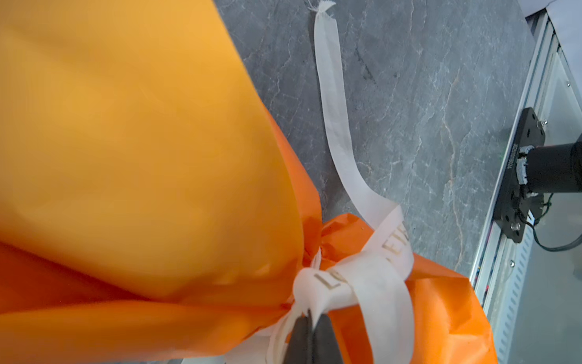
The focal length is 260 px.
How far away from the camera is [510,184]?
0.348m

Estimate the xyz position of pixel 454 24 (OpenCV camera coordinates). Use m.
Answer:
(0.202, -0.180, 0.313)

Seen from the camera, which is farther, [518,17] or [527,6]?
[527,6]

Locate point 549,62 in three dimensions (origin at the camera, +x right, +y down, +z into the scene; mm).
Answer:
(480, -207, 460)

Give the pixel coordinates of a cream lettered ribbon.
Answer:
(370,271)

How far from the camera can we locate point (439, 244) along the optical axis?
28.0 centimetres

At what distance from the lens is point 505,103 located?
0.370 metres

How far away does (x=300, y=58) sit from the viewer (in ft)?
0.683

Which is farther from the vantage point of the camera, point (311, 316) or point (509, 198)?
point (509, 198)

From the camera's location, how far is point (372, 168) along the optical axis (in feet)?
0.783

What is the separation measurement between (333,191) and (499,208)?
0.273 m

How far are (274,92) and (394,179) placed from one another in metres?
0.139

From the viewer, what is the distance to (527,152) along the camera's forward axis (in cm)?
35.7

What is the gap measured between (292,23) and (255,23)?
0.032 meters

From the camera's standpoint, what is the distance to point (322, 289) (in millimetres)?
96

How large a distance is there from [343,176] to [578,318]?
0.598m

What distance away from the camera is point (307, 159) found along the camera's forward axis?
207 mm
